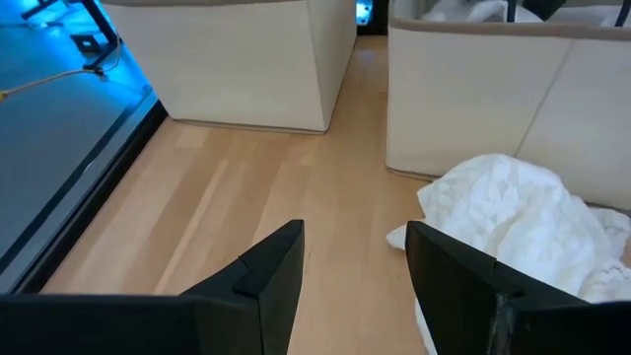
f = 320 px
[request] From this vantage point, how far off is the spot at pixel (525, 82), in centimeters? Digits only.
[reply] 29.8
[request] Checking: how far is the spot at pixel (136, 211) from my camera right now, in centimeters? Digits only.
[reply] 44.2
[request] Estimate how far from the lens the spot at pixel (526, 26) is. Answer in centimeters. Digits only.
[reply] 26.1
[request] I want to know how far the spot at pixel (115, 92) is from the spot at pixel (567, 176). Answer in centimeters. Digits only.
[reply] 268.0
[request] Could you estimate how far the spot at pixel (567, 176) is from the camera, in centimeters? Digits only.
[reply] 35.6
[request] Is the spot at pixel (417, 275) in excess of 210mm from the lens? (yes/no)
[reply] no
